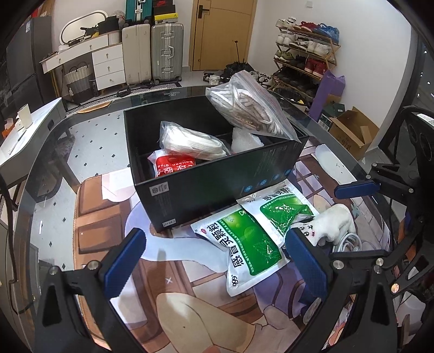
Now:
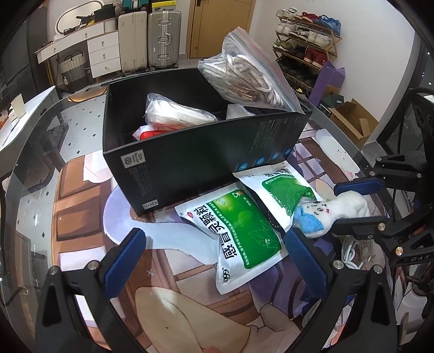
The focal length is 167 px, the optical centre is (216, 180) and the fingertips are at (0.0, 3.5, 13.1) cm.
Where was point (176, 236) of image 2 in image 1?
[191, 249]
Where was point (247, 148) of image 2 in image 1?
[251, 174]
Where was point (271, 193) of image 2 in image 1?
[267, 216]
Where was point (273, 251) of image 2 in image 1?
[274, 260]
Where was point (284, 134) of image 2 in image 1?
[284, 160]
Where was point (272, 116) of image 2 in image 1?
[272, 146]
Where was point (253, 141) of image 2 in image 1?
[256, 168]
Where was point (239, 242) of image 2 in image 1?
[245, 253]
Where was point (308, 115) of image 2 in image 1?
[305, 140]
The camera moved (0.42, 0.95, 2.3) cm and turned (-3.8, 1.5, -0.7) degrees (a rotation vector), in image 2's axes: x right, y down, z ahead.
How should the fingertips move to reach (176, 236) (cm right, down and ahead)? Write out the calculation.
In image 1: (191, 249)
Lens distortion: too large to triangulate
Depth ≈ 12.2 cm
Right of the camera ≈ -3.1 cm
Down from the camera ≈ 4.4 cm
Offset = (right, down, depth) − fingertips = (-3.1, 4.4, 12.2) − (0.0, 3.5, 13.1) = (-3.1, 0.9, -0.9) cm
Between the fingers? maybe
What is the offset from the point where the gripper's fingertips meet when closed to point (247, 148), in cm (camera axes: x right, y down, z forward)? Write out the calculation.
In image 1: (251, 174)
Lens distortion: too large to triangulate
Depth ≈ 13.0 cm
Right of the camera = (x − centre x) × depth ÷ focal length = (247 − 216) × 13.0 ÷ 167 = 2.4 cm
Down from the camera = (y − centre y) × depth ÷ focal length = (148 − 180) × 13.0 ÷ 167 = -2.5 cm
Offset = (right, down, depth) − fingertips = (2.4, -2.5, 13.0) − (0.0, 3.5, 13.1) = (2.4, -6.0, -0.1) cm
Between the fingers? no
